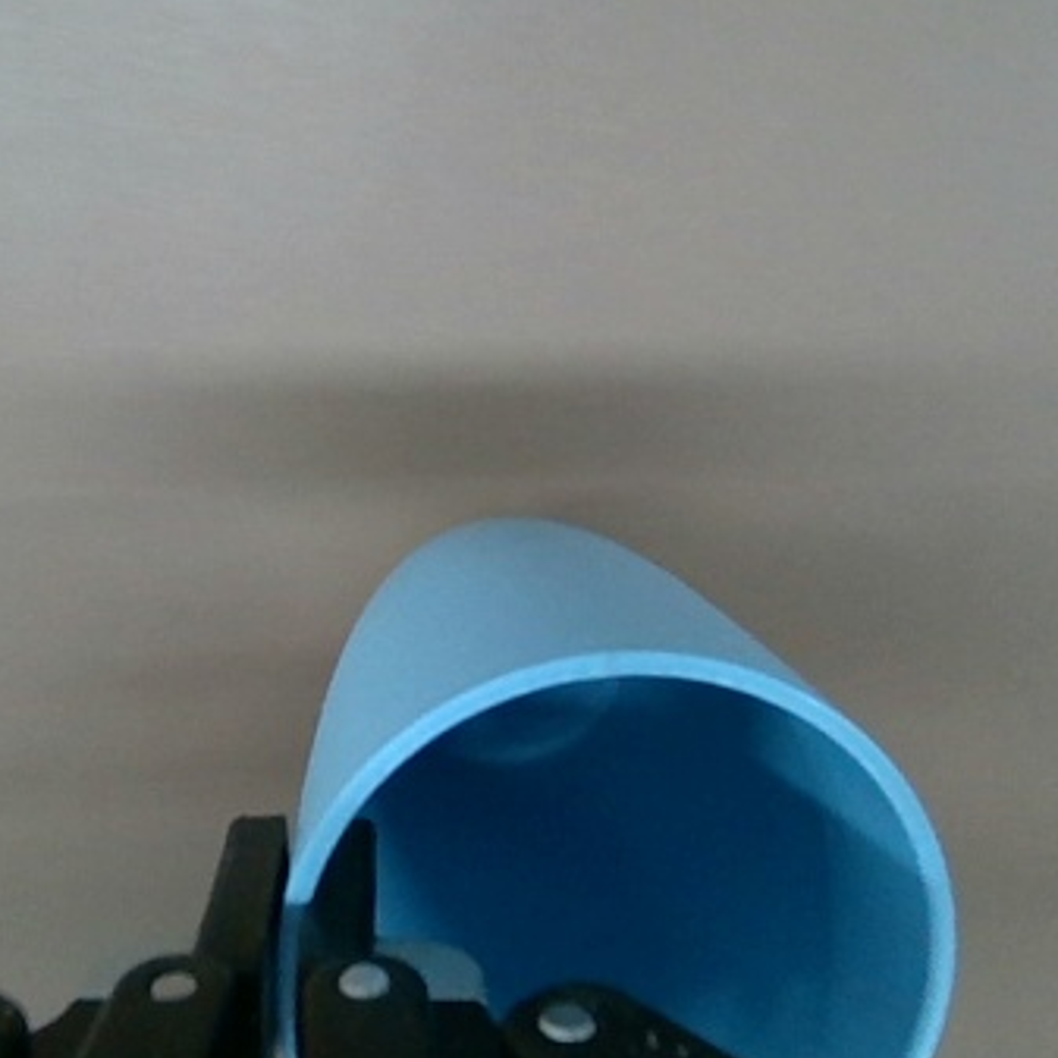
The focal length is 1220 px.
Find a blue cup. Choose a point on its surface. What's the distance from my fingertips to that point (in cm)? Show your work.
Where the fingertips would meet: at (297, 891), depth: about 16.4 cm
Blue cup: at (598, 780), depth: about 24.4 cm
Forward = object depth - fingertip depth = 24.4 - 16.4 = 8.0 cm
Right of the fingertips: about 5.5 cm
Down from the fingertips: about 0.8 cm
Straight-line distance = sqrt(forward^2 + right^2 + down^2) = sqrt(8.0^2 + 5.5^2 + 0.8^2) = 9.7 cm
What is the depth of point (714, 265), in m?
0.313
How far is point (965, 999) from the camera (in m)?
0.356
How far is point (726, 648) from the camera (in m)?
0.145
